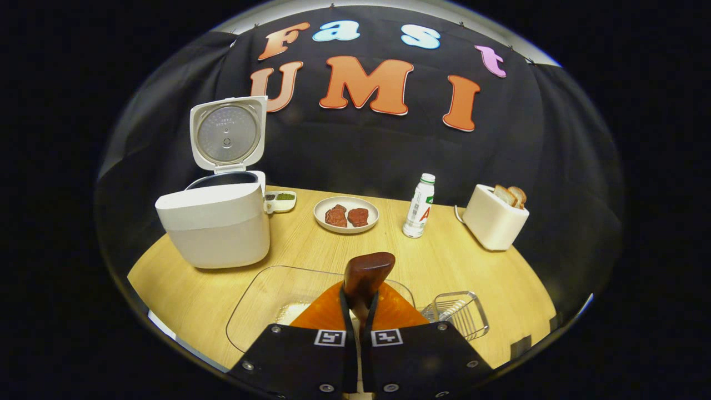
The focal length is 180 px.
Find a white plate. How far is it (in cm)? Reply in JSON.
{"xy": [351, 203], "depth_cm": 64.1}
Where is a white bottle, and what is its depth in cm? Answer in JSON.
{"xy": [418, 213], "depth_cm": 45.0}
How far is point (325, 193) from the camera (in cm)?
75.1
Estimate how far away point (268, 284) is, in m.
0.284
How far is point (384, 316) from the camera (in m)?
0.083
